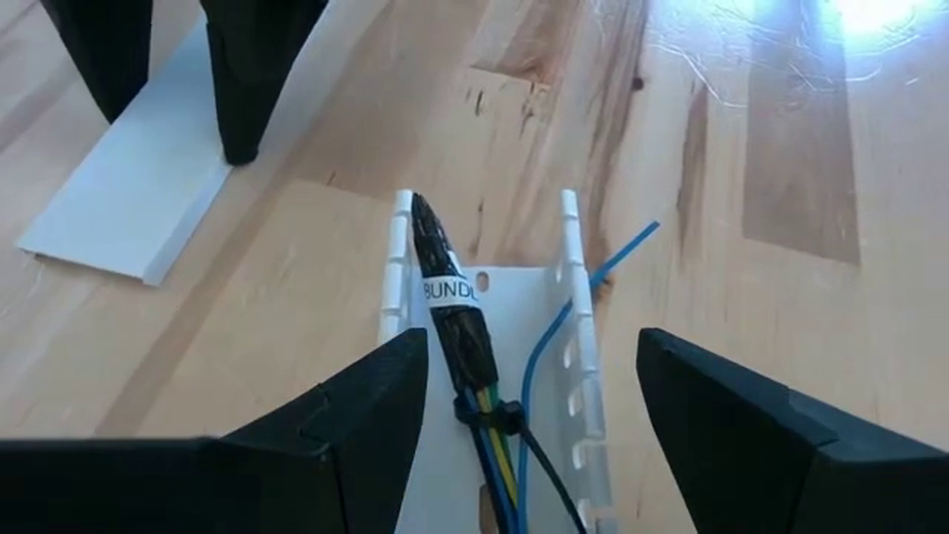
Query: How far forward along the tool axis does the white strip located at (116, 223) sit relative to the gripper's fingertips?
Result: 7.3 centimeters
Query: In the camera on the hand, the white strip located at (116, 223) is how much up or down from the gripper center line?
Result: up 1.3 centimeters
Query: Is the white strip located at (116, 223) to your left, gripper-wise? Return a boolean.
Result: true
